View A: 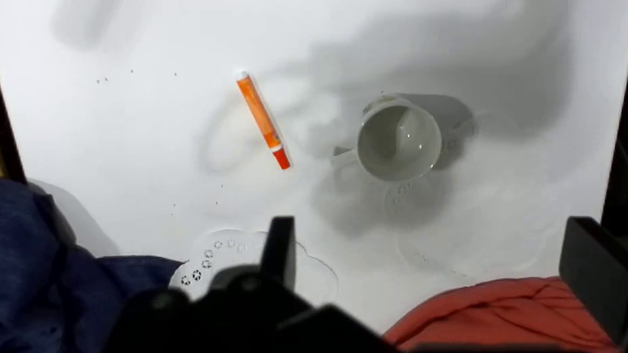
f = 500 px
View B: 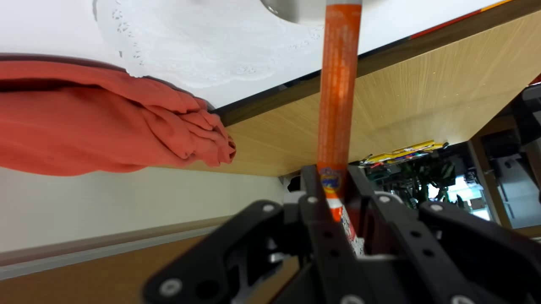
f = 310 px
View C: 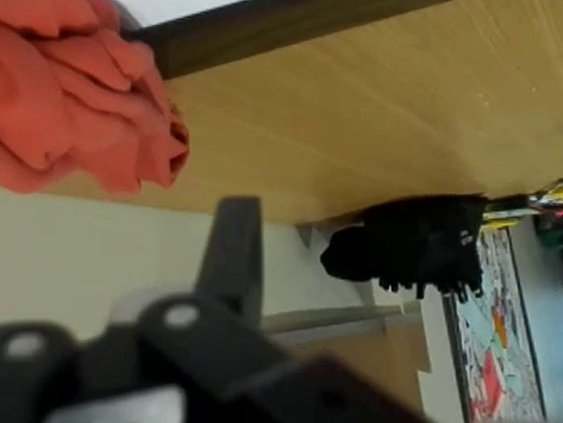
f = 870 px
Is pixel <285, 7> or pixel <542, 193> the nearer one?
pixel <285, 7>

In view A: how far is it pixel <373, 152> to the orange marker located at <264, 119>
roughly 0.142 meters

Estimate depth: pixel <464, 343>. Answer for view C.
roughly 2.529 meters

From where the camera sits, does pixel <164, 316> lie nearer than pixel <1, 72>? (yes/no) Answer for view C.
yes

